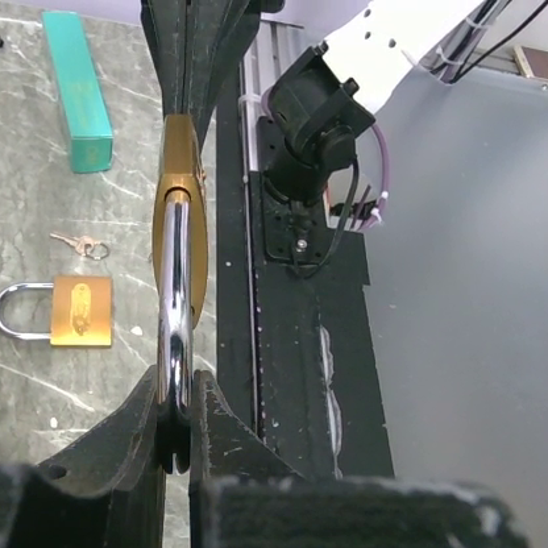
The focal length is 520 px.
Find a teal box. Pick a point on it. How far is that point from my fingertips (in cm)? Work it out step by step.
Where the fingertips would meet: at (184, 380), depth ≈ 14.9 cm
Teal box: at (78, 90), depth ≈ 51.0 cm
Ahead = object depth - fingertip depth = 51.0 - 14.9 = 36.1 cm
Right of the fingertips ≈ -12.0 cm
Down from the fingertips ≈ -24.6 cm
Straight-line distance = √(ahead² + right² + down²) = √(36.1² + (-12.0)² + (-24.6)²) = 45.3 cm
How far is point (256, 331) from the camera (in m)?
0.488
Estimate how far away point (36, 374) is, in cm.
42.6
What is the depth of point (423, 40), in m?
0.405
